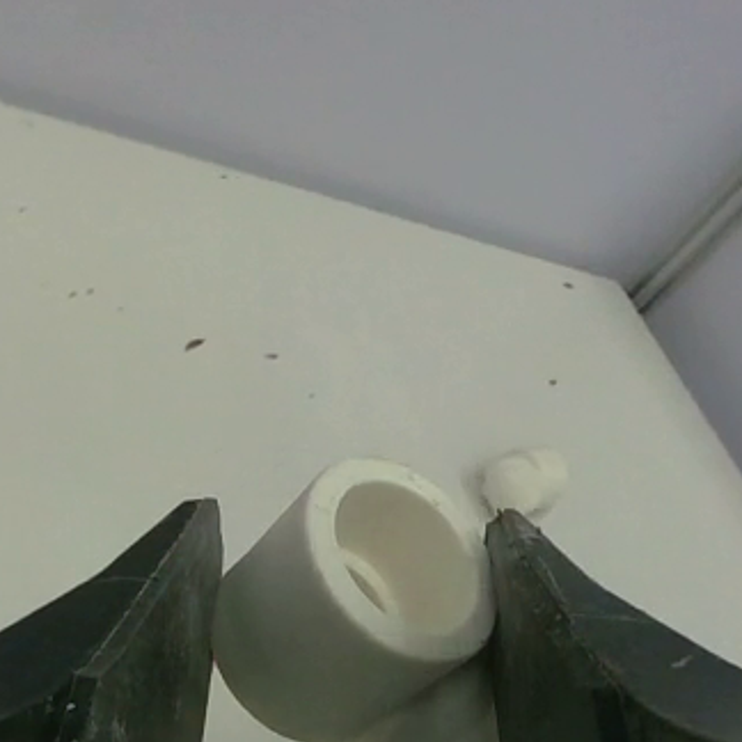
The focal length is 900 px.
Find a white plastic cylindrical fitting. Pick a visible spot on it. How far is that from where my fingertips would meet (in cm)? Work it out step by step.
Where the fingertips would meet: at (349, 533), depth: about 14.9 cm
White plastic cylindrical fitting: at (360, 598), depth: about 11.8 cm
Ahead = object depth - fingertip depth = 11.8 - 14.9 = -3.1 cm
Right of the fingertips: about 0.1 cm
Down from the fingertips: about 0.5 cm
Distance = sqrt(ahead^2 + right^2 + down^2) = sqrt((-3.1)^2 + 0.1^2 + 0.5^2) = 3.1 cm
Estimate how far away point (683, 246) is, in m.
0.90
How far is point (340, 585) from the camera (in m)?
0.12
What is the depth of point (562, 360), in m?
0.75
